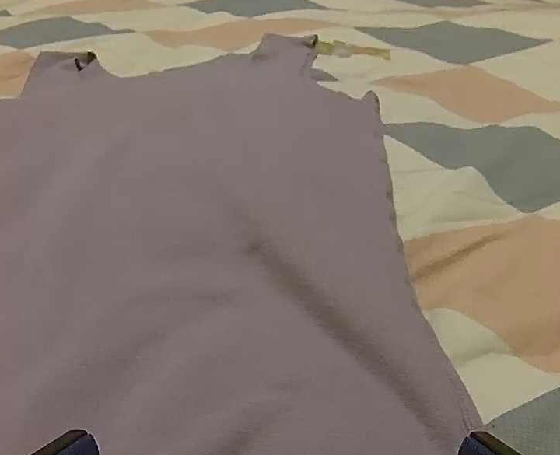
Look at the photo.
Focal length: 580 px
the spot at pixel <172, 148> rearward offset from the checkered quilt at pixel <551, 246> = 6.5 centimetres
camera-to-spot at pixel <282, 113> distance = 42.6 centimetres
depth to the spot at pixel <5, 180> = 37.1 centimetres
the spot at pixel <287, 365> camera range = 24.2 centimetres
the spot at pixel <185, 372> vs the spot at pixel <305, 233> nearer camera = the spot at pixel <185, 372>
